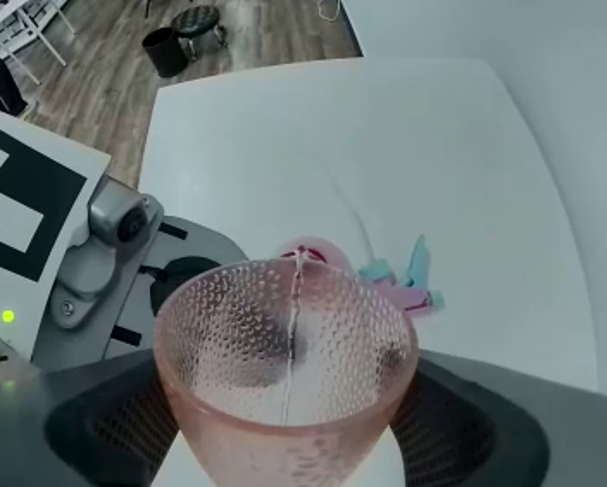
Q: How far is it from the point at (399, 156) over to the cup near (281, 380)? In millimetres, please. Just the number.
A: 317
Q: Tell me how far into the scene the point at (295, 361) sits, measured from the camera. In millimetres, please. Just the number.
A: 92
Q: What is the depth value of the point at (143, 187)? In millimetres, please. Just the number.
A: 320
